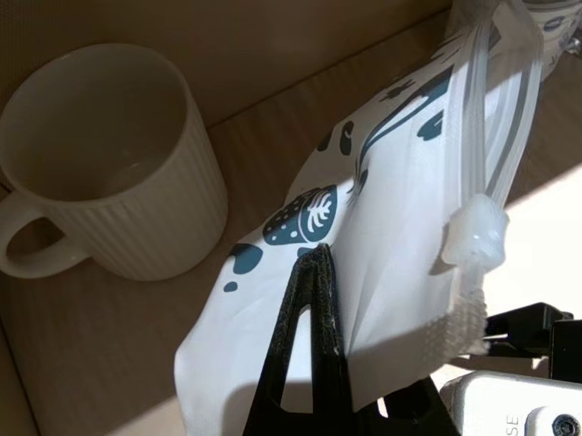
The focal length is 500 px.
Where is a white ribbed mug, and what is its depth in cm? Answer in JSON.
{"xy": [108, 162], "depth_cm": 28.9}
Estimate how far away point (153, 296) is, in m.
0.297
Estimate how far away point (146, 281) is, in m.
0.300
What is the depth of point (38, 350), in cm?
28.9
